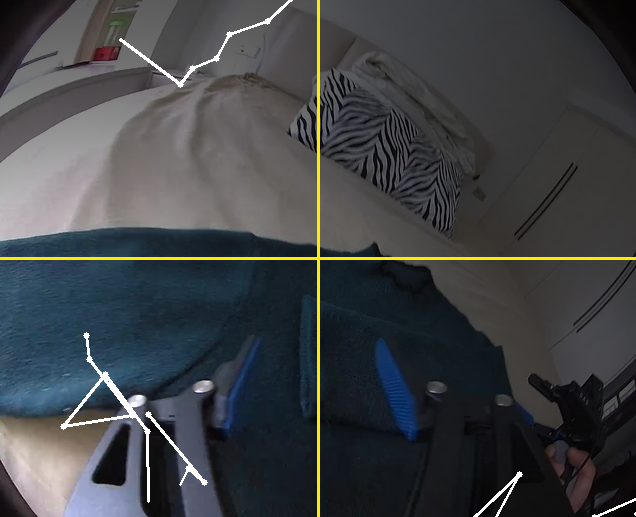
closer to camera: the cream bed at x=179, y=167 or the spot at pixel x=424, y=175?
cream bed at x=179, y=167
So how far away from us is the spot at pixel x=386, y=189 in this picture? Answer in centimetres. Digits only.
62.6
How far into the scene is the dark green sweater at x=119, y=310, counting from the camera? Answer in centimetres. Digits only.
10.6
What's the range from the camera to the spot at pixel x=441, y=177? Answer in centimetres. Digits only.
65.1
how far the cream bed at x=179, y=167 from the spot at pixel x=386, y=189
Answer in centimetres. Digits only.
53.9
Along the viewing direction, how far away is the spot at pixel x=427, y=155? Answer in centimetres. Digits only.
62.7
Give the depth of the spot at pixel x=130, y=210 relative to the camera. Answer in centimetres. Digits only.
16.0
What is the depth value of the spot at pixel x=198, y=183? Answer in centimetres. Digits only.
23.6
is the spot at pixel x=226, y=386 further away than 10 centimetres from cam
no
